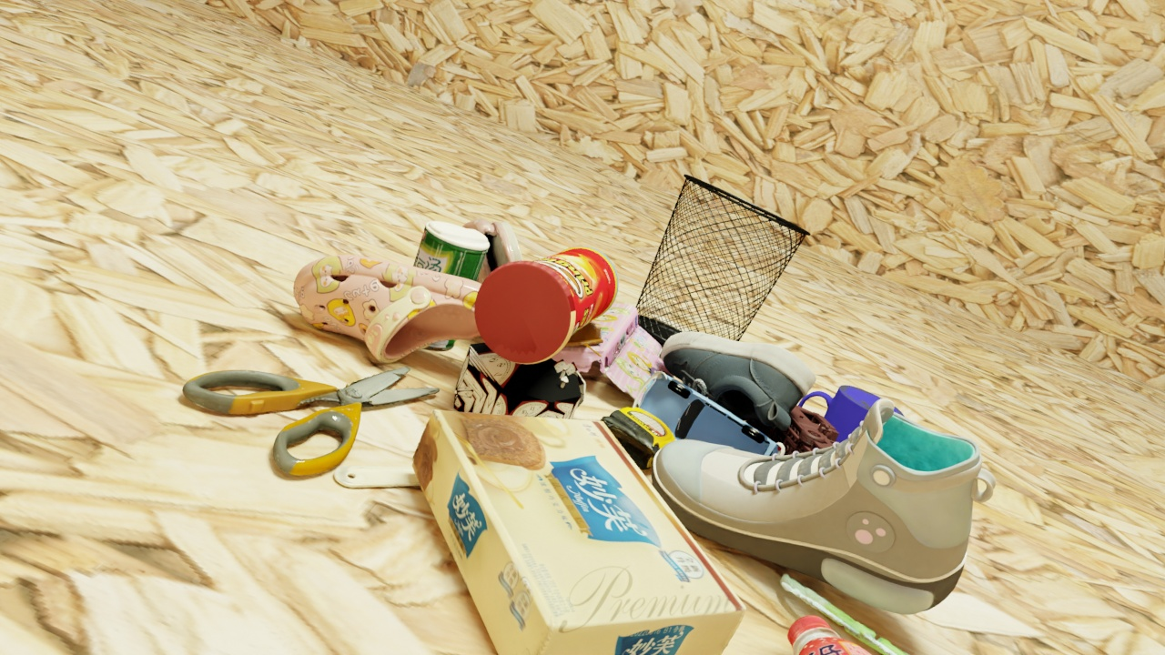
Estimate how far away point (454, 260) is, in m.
0.826
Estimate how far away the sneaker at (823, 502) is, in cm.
65.3
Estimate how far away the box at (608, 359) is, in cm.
98.4
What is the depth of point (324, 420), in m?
0.664
